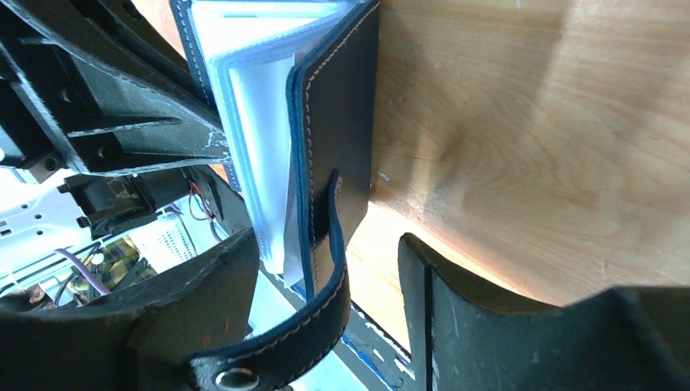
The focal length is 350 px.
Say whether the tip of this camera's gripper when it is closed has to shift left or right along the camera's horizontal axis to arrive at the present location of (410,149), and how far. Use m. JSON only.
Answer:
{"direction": "right", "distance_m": 0.035}

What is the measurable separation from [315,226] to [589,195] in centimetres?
8.5

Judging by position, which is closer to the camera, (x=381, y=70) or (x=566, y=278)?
(x=566, y=278)

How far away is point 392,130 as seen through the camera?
151 mm

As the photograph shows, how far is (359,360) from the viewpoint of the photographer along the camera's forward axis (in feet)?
1.06

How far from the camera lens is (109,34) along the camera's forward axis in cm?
14.8

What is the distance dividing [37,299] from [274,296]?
0.61 m

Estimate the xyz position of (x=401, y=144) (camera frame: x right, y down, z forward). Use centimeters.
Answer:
(2.6, -2.1, 15.1)

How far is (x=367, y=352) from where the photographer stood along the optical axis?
30.4 cm

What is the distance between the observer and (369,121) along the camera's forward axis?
153 mm

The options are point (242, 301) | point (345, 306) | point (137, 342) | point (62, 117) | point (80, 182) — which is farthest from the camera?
point (80, 182)

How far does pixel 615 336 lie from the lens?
0.115ft

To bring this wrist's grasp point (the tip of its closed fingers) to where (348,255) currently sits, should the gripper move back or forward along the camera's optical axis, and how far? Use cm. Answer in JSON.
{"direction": "forward", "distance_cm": 9.4}

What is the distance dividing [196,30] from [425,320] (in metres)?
0.13

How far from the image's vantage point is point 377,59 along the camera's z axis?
0.14 meters

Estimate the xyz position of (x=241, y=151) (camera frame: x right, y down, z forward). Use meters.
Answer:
(-0.032, -0.013, 0.110)

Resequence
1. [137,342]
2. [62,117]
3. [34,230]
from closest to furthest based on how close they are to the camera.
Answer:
1. [137,342]
2. [62,117]
3. [34,230]

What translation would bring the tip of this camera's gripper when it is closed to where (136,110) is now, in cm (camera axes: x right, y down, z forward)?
(-8.7, -5.6, 0.7)

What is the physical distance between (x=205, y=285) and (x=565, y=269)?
4.50 inches

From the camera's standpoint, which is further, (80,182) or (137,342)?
(80,182)

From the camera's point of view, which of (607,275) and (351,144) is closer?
(607,275)

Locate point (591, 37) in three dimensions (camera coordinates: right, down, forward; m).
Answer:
(0.060, -0.037, 0.083)

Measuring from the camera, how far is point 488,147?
118 mm

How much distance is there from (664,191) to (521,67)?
1.87 inches

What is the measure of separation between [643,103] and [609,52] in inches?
0.56

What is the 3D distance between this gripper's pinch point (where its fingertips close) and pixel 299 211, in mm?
33

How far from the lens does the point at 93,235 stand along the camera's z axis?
1.374 feet
